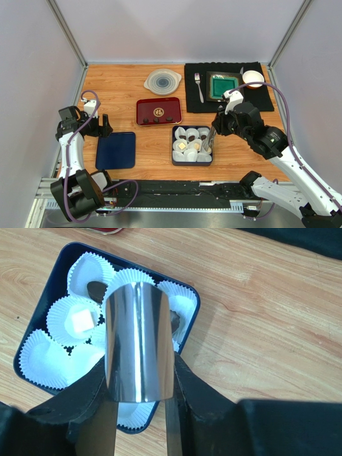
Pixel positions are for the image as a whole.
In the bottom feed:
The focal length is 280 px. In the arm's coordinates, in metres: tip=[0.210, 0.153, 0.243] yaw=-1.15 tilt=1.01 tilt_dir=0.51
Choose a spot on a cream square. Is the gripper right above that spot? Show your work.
Cream square: at (81, 321)
Going straight down, the gripper lands at: (139, 355)
Gap right in the image ≈ -0.113 m
Gap up in the image ≈ 0.048 m
Image right, in the arm's axes = (cos(yaw), sin(yaw)) = (cos(-1.15), sin(-1.15)) = (0.408, -0.913)
Image up, in the arm's axes = (-sin(yaw), cos(yaw)) = (0.913, 0.408)
Move = gap right · image right + gap up · image up = -0.113 · (0.408, -0.913) + 0.048 · (0.913, 0.408) = (-0.002, 0.123) m
New position = tip + move = (0.210, 0.153) + (-0.002, 0.123) = (0.208, 0.276) m
Length of the move = √((-0.002)² + 0.123²) = 0.123 m
Lined up (within 0.02 m)? 0.123 ≥ 0.02, so no
